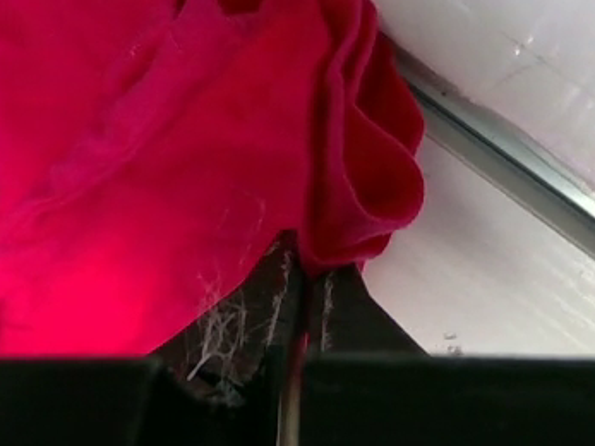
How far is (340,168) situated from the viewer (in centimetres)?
14.3

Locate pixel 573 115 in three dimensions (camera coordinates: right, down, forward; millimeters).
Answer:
(61, -24, 145)

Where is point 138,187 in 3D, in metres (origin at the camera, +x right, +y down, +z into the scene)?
(-0.041, -0.009, 0.175)

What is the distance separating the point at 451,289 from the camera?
6.87 inches

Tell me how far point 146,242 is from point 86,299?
2.8 cm

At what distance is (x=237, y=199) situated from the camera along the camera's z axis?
165 millimetres

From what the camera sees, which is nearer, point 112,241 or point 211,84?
point 211,84

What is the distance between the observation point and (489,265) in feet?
0.553

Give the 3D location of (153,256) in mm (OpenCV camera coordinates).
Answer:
(-38, 9, 181)

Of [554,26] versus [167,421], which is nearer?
[167,421]

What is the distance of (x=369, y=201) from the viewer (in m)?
0.146

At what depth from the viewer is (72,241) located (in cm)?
18.8

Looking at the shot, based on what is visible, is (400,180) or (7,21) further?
(7,21)

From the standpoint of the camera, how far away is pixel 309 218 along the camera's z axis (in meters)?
0.142

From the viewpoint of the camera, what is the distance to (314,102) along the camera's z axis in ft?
0.487

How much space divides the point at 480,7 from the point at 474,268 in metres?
0.065

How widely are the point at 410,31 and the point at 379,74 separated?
12 millimetres

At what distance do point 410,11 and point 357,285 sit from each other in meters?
0.069

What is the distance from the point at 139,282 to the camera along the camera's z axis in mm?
185

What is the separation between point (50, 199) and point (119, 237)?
0.81 inches

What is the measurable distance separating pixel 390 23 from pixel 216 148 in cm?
5.0

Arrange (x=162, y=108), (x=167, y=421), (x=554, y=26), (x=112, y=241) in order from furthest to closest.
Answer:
(x=112, y=241) > (x=162, y=108) > (x=554, y=26) > (x=167, y=421)

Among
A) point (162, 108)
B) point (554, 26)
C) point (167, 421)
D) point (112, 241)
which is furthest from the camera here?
point (112, 241)
